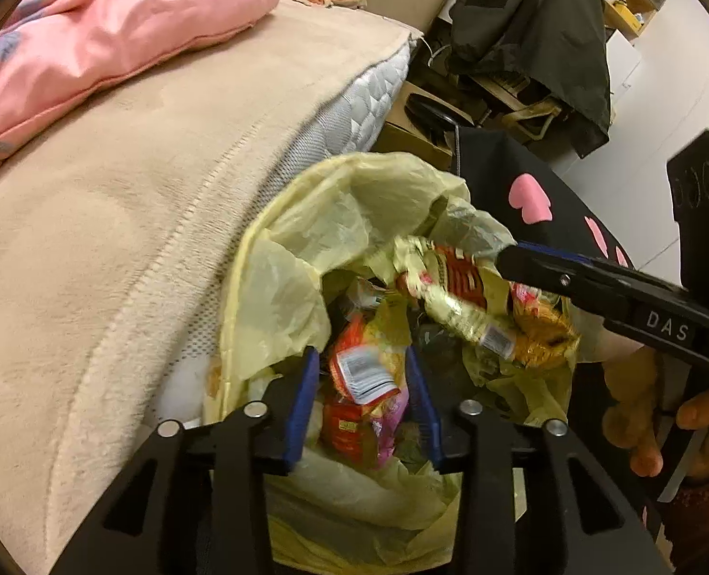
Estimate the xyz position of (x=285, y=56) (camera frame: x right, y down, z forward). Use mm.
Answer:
(-72, -236, 224)

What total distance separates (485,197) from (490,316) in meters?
0.217

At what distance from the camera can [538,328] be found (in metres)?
0.145

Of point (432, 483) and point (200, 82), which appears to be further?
point (200, 82)

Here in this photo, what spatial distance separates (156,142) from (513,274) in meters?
0.203

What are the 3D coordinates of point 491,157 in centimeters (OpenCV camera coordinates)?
(18.1, -17.3, 33.0)

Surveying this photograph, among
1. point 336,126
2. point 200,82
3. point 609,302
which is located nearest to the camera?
point 609,302

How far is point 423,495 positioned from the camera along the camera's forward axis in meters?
0.098

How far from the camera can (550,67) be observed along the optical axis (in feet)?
1.846

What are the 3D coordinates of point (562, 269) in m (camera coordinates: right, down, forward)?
(0.096, -0.008, 0.110)

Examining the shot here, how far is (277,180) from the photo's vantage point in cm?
14.7

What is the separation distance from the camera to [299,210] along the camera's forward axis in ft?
0.435

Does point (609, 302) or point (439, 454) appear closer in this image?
point (439, 454)

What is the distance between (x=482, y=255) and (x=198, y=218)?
0.196 m

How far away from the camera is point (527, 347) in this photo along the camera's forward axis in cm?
14.9

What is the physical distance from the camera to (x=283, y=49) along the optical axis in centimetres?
23.6

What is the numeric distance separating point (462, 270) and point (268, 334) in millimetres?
123

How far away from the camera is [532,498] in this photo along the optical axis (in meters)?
0.051

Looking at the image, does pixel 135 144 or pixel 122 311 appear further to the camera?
pixel 135 144

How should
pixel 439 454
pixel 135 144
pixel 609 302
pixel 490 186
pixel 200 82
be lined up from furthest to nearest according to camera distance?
pixel 490 186
pixel 200 82
pixel 135 144
pixel 609 302
pixel 439 454

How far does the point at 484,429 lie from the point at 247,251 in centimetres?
10.7

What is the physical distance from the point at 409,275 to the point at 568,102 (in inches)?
40.97

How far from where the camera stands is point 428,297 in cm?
17.2
